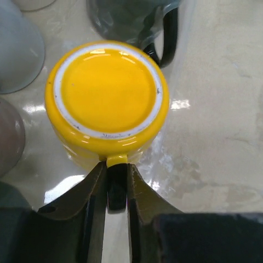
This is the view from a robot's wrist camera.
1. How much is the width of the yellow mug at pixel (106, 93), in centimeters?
Roughly 8.0 centimeters
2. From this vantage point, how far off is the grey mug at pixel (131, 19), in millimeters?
Roughly 179 millimeters
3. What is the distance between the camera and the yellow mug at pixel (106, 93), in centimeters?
Roughly 13.5 centimeters
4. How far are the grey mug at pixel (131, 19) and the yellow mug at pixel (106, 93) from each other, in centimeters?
Roughly 8.5 centimeters
